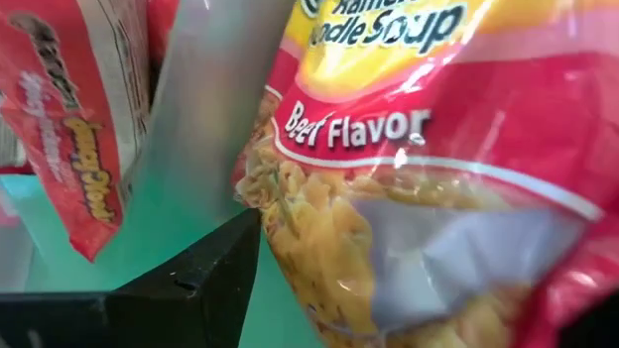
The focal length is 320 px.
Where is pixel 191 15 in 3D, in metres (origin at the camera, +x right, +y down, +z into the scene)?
(-0.040, -0.053, 0.108)

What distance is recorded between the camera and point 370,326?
0.071 m

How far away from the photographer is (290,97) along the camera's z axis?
0.096 m

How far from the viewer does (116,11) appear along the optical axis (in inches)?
3.83

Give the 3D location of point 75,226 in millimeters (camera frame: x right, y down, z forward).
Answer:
(-107, 24, 146)

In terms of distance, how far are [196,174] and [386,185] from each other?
0.095 metres

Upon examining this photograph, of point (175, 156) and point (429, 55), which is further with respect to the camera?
point (175, 156)

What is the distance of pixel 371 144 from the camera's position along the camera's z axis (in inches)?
2.84

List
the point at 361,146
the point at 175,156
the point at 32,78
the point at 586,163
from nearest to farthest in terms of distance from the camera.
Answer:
the point at 586,163
the point at 361,146
the point at 32,78
the point at 175,156

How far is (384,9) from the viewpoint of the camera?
7.7cm

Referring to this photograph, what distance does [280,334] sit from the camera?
162 mm

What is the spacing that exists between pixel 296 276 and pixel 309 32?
0.071 meters

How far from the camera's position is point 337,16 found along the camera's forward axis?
3.38 inches

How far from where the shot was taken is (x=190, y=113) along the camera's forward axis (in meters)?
0.125

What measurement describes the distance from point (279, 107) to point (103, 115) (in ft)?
0.208

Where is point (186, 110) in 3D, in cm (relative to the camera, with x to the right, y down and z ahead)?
(-4.8, -2.5, 12.5)

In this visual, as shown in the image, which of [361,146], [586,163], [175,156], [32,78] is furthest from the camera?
[175,156]

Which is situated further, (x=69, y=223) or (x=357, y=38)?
(x=69, y=223)

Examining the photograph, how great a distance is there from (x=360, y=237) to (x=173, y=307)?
4.0cm

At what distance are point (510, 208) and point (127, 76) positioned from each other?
11.7 centimetres

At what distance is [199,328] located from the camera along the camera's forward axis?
0.057m

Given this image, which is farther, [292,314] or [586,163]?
[292,314]
